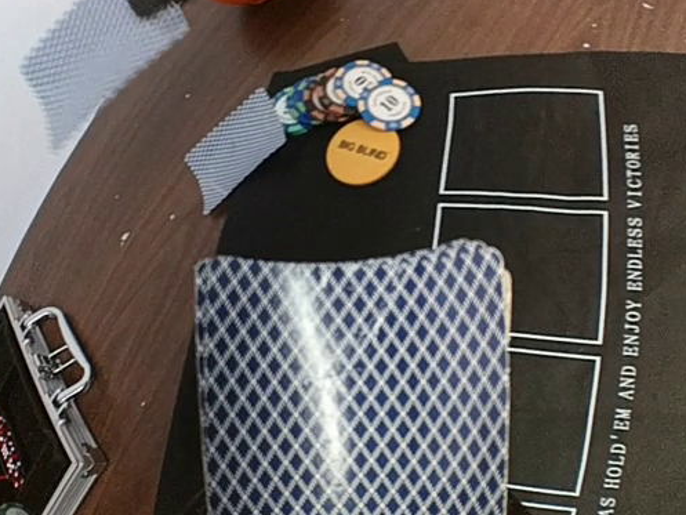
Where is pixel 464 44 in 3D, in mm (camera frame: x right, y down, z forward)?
(84, -148, 293)

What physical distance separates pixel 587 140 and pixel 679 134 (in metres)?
0.06

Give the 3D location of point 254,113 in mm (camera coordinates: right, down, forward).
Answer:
(-64, -104, 321)

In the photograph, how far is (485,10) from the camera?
0.30 m

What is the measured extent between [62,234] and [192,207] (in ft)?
0.59

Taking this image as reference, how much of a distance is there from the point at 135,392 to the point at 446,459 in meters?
0.30

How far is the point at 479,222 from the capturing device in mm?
248

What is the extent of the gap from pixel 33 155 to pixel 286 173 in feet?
1.09

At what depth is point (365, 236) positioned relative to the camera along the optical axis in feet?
0.89

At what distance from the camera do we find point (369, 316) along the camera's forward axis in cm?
7.7

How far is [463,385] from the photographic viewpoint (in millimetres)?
74

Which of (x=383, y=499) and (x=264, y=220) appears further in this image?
(x=264, y=220)

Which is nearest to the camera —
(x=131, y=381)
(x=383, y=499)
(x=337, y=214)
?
(x=383, y=499)

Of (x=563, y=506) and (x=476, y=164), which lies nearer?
(x=563, y=506)

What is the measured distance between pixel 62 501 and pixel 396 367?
349 mm

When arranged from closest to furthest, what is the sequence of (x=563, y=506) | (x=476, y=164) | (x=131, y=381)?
(x=563, y=506)
(x=476, y=164)
(x=131, y=381)

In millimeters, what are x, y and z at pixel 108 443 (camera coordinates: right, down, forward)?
(-181, 142, 307)

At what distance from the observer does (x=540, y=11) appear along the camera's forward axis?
0.28 metres

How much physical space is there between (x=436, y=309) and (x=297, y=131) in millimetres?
259

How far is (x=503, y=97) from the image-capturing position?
0.26 meters

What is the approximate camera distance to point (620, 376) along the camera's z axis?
0.20 metres

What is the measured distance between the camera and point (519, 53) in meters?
0.28

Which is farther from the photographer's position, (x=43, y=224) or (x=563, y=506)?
(x=43, y=224)
